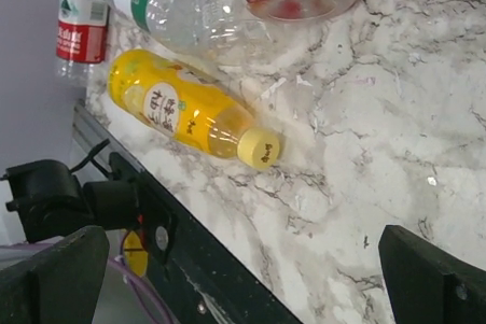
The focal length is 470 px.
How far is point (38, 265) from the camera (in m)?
0.106
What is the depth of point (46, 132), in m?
0.782
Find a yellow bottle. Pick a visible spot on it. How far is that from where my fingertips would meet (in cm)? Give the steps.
Where the fingertips would meet: at (240, 233), depth ≈ 14.9 cm
Yellow bottle: at (174, 99), depth ≈ 40.0 cm
Ahead = object depth - fingertip depth = 40.0 - 14.9 = 25.1 cm
Right of the fingertips ≈ -6.8 cm
Down from the fingertips ≈ -8.3 cm
Total distance = √(ahead² + right² + down²) = √(25.1² + (-6.8)² + (-8.3)²) = 27.3 cm
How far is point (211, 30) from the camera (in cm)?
33.4
